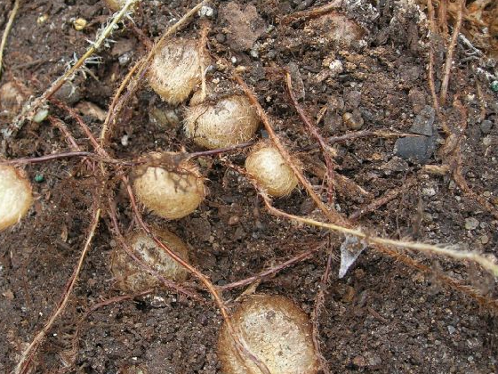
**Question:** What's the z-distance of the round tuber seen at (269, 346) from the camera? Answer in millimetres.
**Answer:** 210 millimetres.

